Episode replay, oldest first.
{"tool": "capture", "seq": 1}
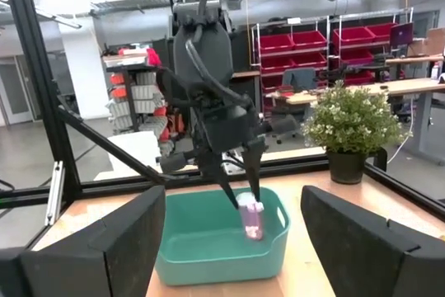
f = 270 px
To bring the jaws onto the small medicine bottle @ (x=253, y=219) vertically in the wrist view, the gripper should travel 19.8 cm down.
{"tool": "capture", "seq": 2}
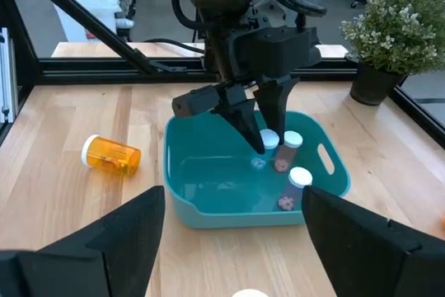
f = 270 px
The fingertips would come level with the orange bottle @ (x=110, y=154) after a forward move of 22.9 cm.
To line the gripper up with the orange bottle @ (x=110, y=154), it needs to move 13.8 cm to the left.
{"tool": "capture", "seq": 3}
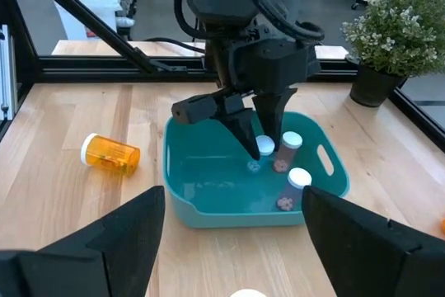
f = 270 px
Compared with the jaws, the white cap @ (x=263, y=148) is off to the right.
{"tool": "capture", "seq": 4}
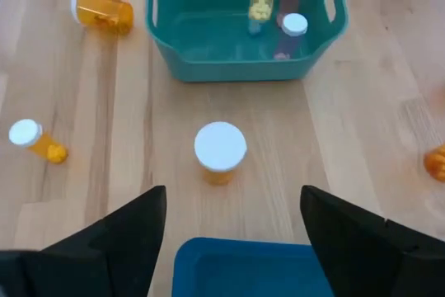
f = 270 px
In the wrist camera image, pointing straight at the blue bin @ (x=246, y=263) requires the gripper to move down.
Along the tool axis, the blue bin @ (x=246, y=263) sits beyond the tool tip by 10.4 cm.
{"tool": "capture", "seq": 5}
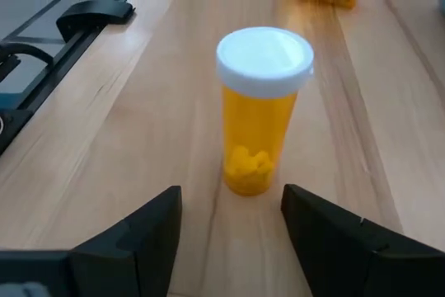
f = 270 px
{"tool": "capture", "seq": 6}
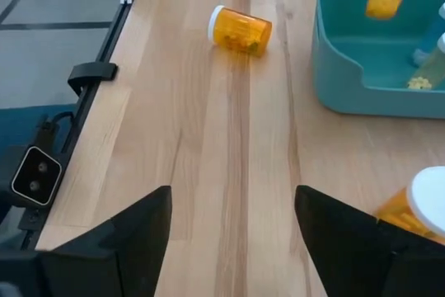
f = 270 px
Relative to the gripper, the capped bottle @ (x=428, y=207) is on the right.
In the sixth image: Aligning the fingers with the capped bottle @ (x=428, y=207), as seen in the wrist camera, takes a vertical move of 3.1 cm down.
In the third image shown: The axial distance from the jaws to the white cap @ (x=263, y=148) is 21.0 cm.
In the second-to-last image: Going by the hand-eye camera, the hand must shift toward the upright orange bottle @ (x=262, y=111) up.
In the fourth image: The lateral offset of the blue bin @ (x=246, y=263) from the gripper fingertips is 2.7 cm to the right.
